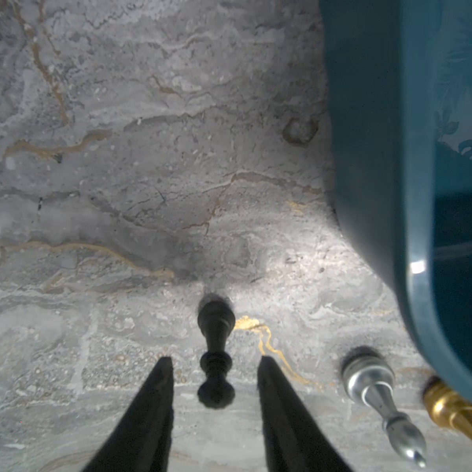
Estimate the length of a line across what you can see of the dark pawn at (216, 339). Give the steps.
Actual span ≈ 4.4 cm
Edge pixels: (216, 299), (216, 408)
Span in pixels = 408 − 299 = 109 px
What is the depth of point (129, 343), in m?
0.136
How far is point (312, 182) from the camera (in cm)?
11.5
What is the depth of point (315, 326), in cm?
13.3
